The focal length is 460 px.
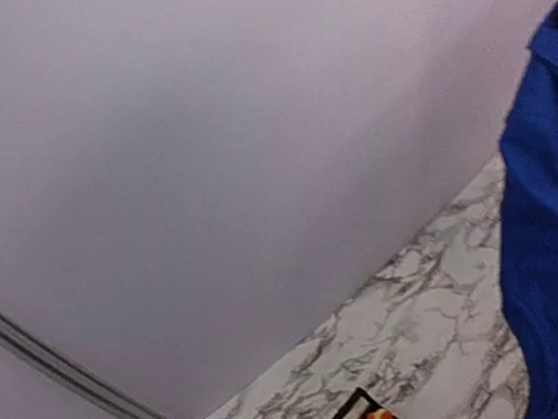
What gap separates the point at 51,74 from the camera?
0.47 meters

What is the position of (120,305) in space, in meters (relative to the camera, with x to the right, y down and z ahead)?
(-0.222, 0.136, 0.622)

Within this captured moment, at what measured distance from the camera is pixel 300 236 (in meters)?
0.70

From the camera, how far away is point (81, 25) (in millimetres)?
462

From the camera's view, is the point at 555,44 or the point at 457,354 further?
the point at 457,354

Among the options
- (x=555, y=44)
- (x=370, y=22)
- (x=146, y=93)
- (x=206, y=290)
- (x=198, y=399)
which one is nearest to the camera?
(x=555, y=44)

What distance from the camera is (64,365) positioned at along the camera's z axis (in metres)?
0.61

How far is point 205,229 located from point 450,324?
0.39m

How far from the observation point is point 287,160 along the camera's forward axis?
2.104 ft

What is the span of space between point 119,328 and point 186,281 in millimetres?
122

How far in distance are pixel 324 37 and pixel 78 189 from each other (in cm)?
37.4

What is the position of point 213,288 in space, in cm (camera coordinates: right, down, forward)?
(-9.6, 11.7, 67.5)

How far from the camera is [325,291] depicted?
769mm

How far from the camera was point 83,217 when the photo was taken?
55.1cm

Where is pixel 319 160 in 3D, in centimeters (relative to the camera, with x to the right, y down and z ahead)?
(5.9, -7.0, 66.3)

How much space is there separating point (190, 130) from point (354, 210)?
29.5 cm

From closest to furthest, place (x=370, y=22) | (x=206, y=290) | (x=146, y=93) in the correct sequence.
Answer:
(x=146, y=93), (x=370, y=22), (x=206, y=290)

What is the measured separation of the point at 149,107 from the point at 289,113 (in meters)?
0.19

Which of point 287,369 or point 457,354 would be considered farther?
point 287,369

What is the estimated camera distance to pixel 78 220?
550 millimetres

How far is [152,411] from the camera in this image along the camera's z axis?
0.72 m

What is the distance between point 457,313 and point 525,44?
0.51 m

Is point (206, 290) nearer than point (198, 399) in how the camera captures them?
Yes
